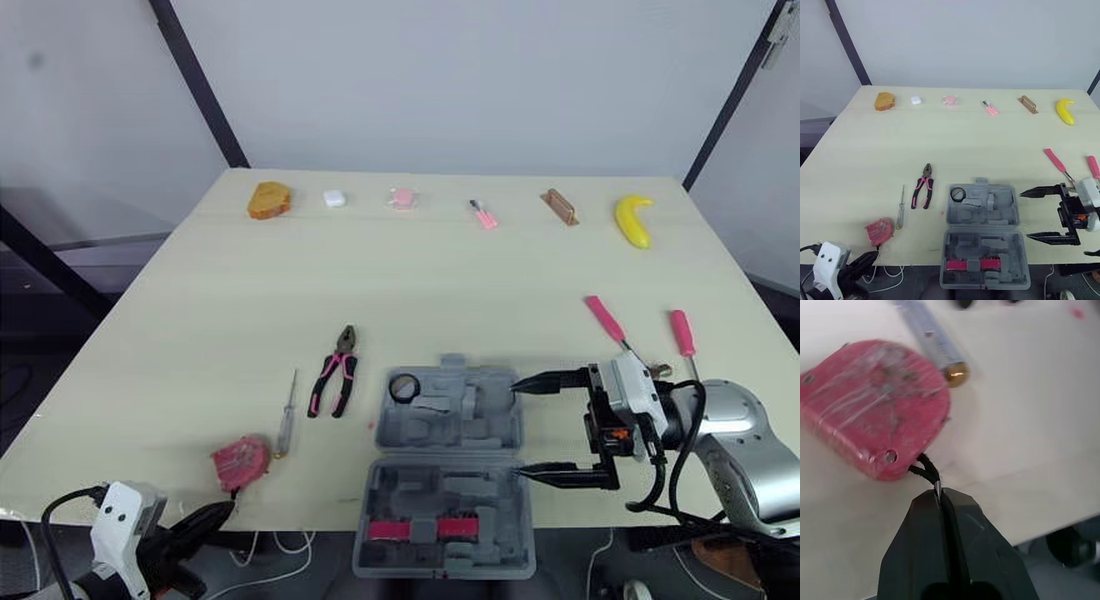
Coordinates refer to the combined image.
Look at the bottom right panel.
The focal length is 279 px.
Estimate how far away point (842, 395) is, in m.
0.11
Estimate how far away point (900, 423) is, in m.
0.10
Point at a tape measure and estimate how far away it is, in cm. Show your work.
Location: (866, 406)
Edges: (821, 363), (931, 442)
Size in pixels = sqrt((931 - 821)^2 + (442 - 363)^2) = 135 px
Actual size ≈ 5.5 cm
Distance from the camera = focal length * actual size / size in pixels = 279 * 5.5 / 135 = 11.4 cm
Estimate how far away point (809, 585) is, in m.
0.09
